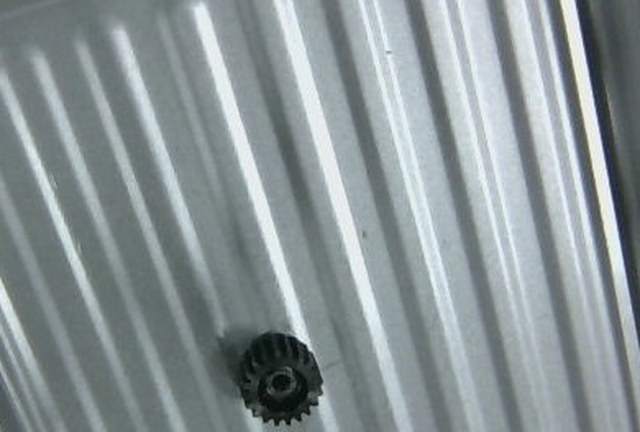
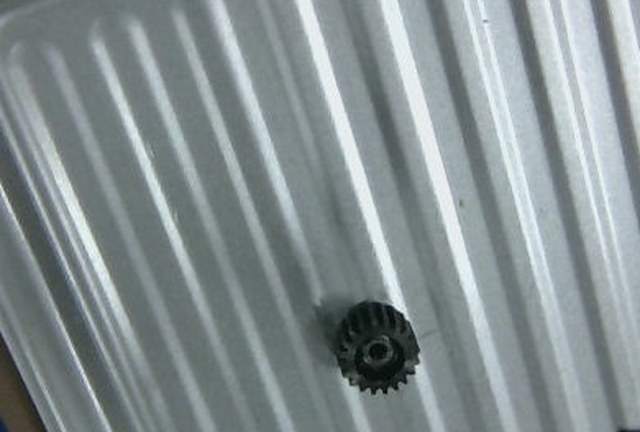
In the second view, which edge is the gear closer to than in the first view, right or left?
right

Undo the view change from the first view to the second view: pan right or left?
right

